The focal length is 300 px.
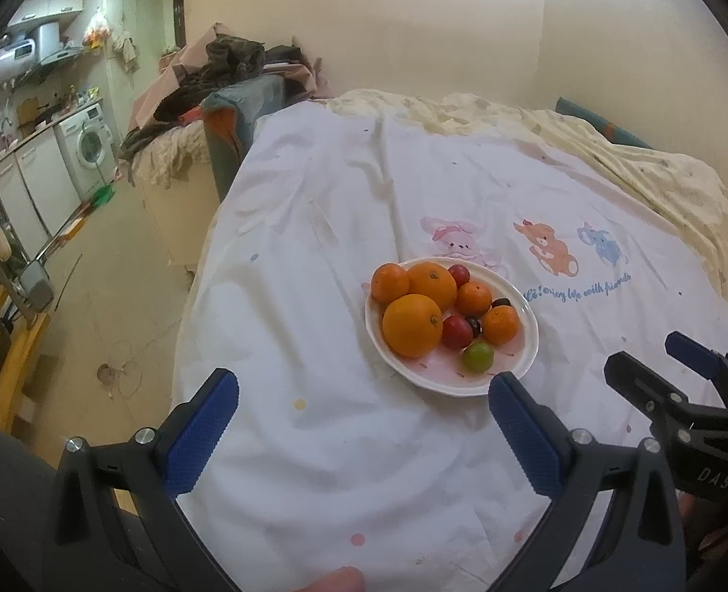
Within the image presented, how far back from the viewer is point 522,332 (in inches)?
11.91

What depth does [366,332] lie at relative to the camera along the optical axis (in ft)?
1.001

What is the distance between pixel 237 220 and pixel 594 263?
1.943 feet

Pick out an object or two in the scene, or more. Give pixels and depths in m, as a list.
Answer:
- white plate (529, 350): 0.278 m
- floor (115, 286): 0.987 m

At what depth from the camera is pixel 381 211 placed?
45.2 centimetres

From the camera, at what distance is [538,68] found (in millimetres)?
1168

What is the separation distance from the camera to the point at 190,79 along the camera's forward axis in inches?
22.09

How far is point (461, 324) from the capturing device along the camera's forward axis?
30.0 centimetres

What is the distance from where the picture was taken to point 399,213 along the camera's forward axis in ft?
1.422

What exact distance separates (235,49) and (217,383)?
0.880 m

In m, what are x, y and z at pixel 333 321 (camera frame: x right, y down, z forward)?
(-0.031, 0.027, 0.308)

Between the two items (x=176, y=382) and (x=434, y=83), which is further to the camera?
(x=434, y=83)

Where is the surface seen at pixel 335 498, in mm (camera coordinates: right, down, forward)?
(-21, 152, 185)

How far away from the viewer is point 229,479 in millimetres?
176

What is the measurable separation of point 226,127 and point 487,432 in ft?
1.818

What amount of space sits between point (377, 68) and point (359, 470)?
1685 millimetres

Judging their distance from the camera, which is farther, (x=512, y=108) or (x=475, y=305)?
(x=512, y=108)

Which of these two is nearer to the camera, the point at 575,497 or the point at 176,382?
the point at 575,497
